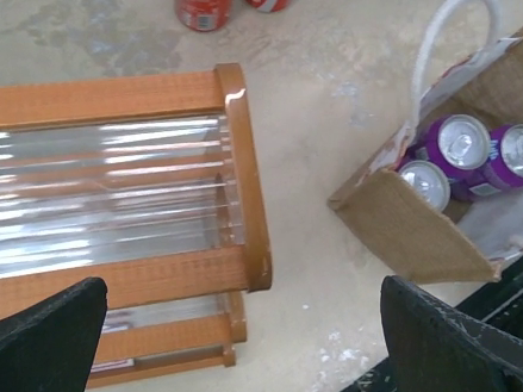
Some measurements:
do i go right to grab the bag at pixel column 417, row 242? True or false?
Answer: true
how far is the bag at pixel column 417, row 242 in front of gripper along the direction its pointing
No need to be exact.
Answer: 7 inches
